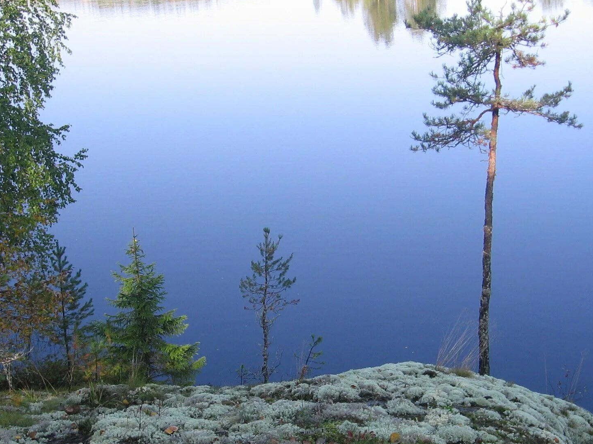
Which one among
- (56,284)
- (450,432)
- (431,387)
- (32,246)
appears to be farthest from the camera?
(32,246)

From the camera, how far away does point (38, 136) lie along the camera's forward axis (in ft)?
54.5

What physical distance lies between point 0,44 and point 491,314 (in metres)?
17.2

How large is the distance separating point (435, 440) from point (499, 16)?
13479 millimetres

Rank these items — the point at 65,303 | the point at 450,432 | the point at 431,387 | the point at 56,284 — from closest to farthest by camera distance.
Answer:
1. the point at 450,432
2. the point at 431,387
3. the point at 56,284
4. the point at 65,303

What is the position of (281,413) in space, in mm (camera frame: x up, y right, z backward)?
(-2254, -179, -7844)

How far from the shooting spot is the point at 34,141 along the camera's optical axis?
16292mm

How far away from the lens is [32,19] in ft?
59.0

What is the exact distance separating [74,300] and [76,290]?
51 centimetres

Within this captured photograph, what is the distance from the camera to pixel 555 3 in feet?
238

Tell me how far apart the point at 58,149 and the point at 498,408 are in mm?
32266

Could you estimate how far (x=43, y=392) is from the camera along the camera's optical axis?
1061cm

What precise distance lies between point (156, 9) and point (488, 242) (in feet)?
233

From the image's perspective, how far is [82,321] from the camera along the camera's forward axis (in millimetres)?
20821

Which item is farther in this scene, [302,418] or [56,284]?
[56,284]

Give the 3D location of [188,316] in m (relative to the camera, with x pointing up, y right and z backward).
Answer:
(-3.31, -3.78, -23.56)

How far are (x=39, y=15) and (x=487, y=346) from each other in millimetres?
14909

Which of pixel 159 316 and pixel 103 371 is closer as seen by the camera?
pixel 103 371

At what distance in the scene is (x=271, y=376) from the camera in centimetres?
2077

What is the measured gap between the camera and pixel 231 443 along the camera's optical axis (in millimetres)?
7047

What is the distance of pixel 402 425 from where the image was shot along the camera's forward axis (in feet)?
24.4

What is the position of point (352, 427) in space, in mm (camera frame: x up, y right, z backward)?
(-2259, 618, -7334)

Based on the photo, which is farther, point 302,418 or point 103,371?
point 103,371
